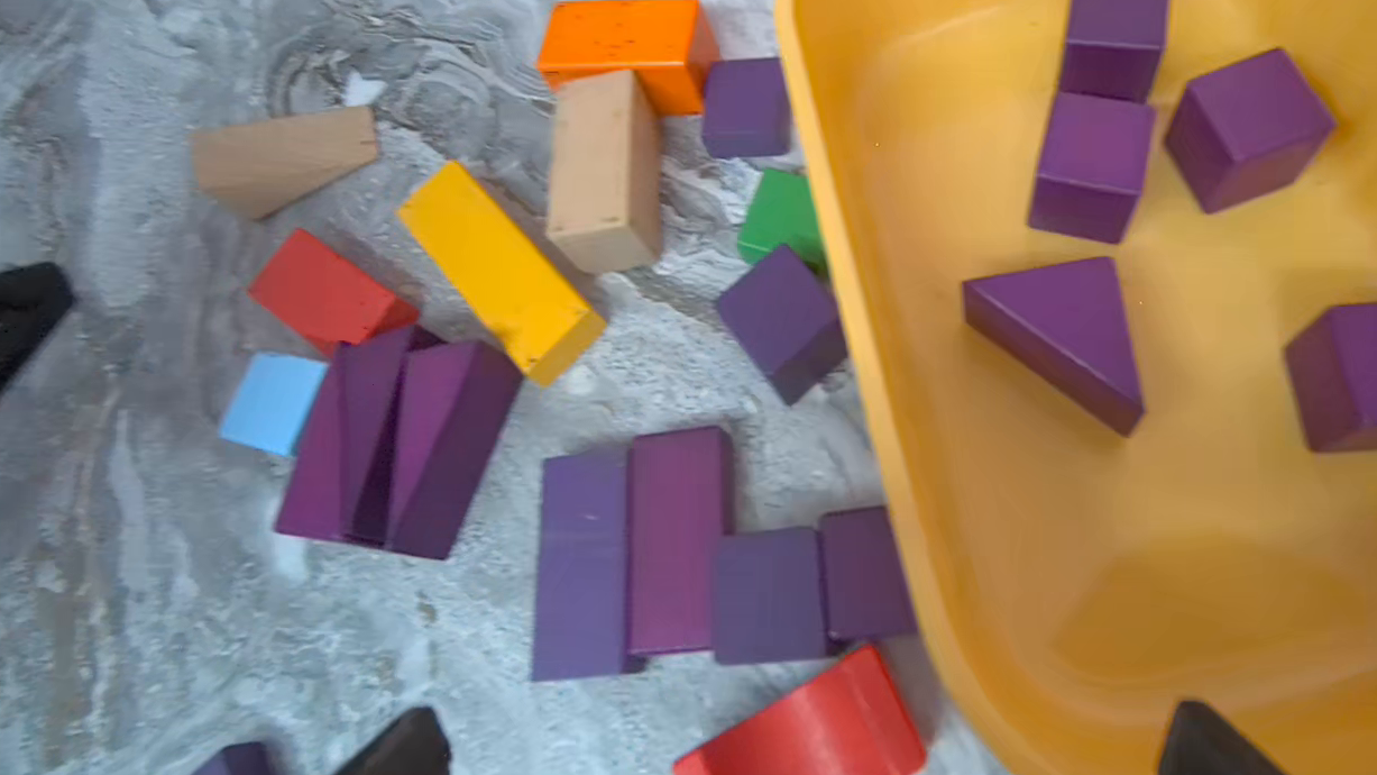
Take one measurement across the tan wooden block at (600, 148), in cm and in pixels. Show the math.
Real size ≈ 6.5 cm
Edges: (599, 76), (604, 272)
Apparent size = √((604 − 599)² + (272 − 76)²) = 196 px
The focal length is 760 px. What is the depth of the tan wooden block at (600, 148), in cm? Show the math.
Distance = focal length × real size ÷ apparent size = 760 × 6.5 ÷ 196 = 25.2 cm
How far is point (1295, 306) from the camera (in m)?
0.221
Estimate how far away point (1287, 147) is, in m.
0.211
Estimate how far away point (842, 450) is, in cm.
23.5
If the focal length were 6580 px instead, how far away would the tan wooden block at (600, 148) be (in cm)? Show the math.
Distance = focal length × real size ÷ apparent size = 6580 × 6.5 ÷ 196 = 218.2 cm
